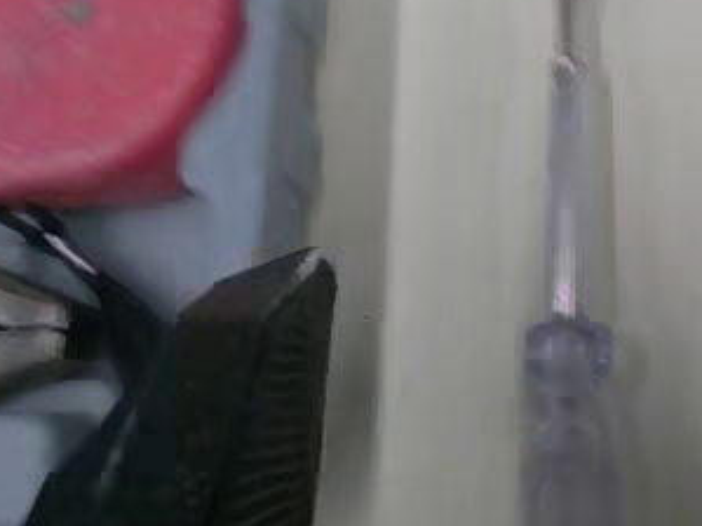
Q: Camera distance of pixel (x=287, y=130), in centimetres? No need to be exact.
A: Roughly 14 cm.
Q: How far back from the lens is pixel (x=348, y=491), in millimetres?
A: Depth: 131 mm.
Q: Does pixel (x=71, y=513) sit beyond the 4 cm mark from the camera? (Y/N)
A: Y
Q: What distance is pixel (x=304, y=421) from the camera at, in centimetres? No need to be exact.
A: The camera is 9 cm from pixel (x=304, y=421).
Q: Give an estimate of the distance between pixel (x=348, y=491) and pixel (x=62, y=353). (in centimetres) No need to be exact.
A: Best guess: 5 cm.
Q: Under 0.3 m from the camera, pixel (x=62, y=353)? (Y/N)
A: Y
